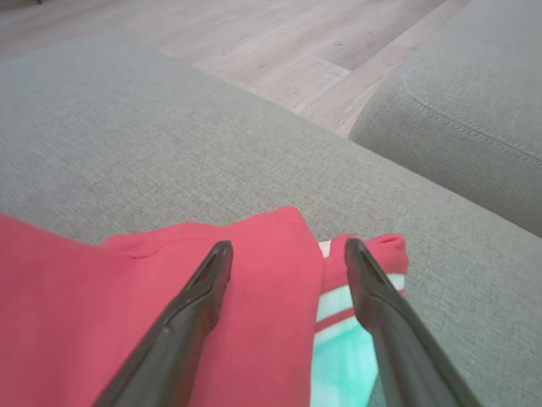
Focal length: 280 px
viewer distance to the surface at (497, 300): 138 mm
the surface at (492, 88) ↔ the surface at (200, 86) distance: 336 mm
line length the surface at (495, 382) to the surface at (241, 29): 1462 mm
the surface at (492, 88) observed depth: 323 mm
